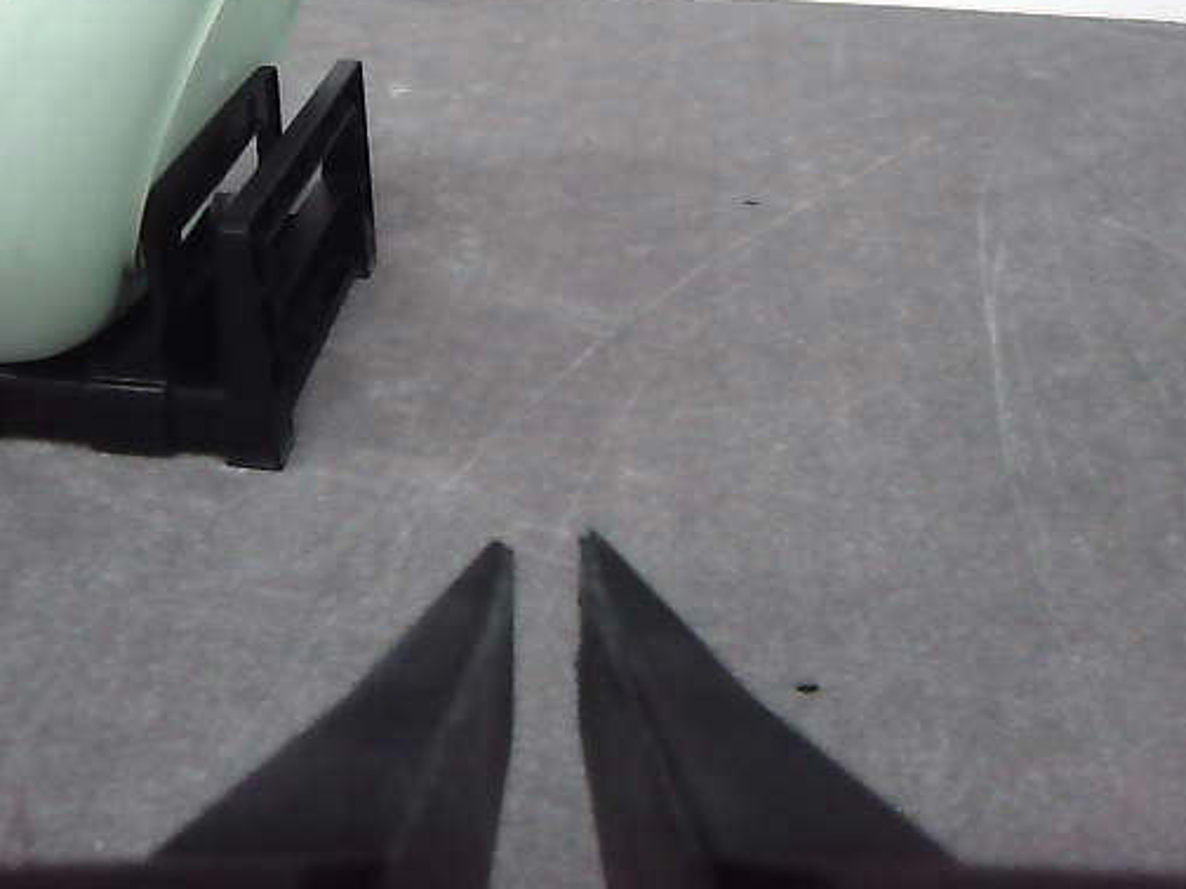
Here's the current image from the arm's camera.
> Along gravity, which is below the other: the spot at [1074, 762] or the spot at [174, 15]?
The spot at [1074, 762]
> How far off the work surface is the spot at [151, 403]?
0.02 m
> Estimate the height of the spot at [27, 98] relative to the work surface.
0.12 m
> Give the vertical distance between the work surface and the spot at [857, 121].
0.00 m
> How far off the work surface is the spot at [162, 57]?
0.12 m
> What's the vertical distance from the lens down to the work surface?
0.21 m
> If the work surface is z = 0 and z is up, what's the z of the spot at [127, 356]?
0.03 m
